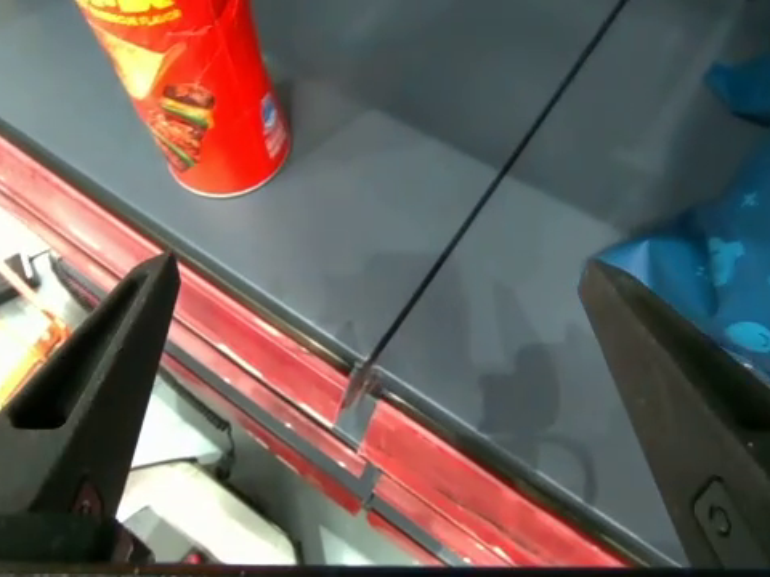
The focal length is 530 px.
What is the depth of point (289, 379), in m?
0.263
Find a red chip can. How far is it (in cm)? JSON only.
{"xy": [178, 42], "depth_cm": 18.6}
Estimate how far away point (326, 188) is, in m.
0.274
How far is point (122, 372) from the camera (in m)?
0.089
